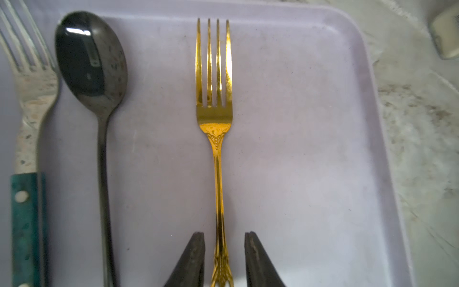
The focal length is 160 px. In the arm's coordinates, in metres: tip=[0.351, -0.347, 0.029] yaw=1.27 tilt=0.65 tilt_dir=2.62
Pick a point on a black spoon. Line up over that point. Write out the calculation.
Black spoon: at (90, 62)
Spot straight below the gripper: (225, 233)
Error right in the image: about -0.083 m
Error up in the image: about 0.097 m
Image right, in the arm's axes = (cos(yaw), sin(yaw)) = (cos(1.27), sin(1.27)) = (0.296, 0.955)
Image up, in the arm's axes = (-sin(yaw), cos(yaw)) = (-0.955, 0.296)
Move = error right * image right + error up * image up = -0.083 * (0.296, 0.955) + 0.097 * (-0.955, 0.296) = (-0.117, -0.051) m
Goal = tip + move = (0.351, -0.347) + (-0.117, -0.051) = (0.234, -0.398) m
Length of the move = sqrt((-0.117)^2 + (-0.051)^2) = 0.128 m
Lined up already (within 0.02 m)? 0.128 >= 0.02, so no
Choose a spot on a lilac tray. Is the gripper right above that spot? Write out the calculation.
Lilac tray: at (323, 124)
Spot straight below the gripper: (225, 233)
Error right in the image: about 0.078 m
Error up in the image: about 0.070 m
Image right, in the arm's axes = (cos(yaw), sin(yaw)) = (cos(1.27), sin(1.27)) = (0.296, 0.955)
Image up, in the arm's axes = (-sin(yaw), cos(yaw)) = (-0.955, 0.296)
Move = error right * image right + error up * image up = 0.078 * (0.296, 0.955) + 0.070 * (-0.955, 0.296) = (-0.044, 0.095) m
Goal = tip + move = (0.351, -0.347) + (-0.044, 0.095) = (0.307, -0.252) m
Length of the move = sqrt((-0.044)^2 + 0.095^2) = 0.105 m
Lined up (within 0.02 m)? 0.105 >= 0.02, so no
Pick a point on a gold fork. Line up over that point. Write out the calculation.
Gold fork: at (215, 119)
Spot straight below the gripper: (225, 233)
Error right in the image: about -0.007 m
Error up in the image: about 0.070 m
Image right, in the arm's axes = (cos(yaw), sin(yaw)) = (cos(1.27), sin(1.27)) = (0.296, 0.955)
Image up, in the arm's axes = (-sin(yaw), cos(yaw)) = (-0.955, 0.296)
Move = error right * image right + error up * image up = -0.007 * (0.296, 0.955) + 0.070 * (-0.955, 0.296) = (-0.069, 0.014) m
Goal = tip + move = (0.351, -0.347) + (-0.069, 0.014) = (0.282, -0.333) m
Length of the move = sqrt((-0.069)^2 + 0.014^2) = 0.070 m
Lined up already (within 0.02 m)? 0.070 >= 0.02, so no
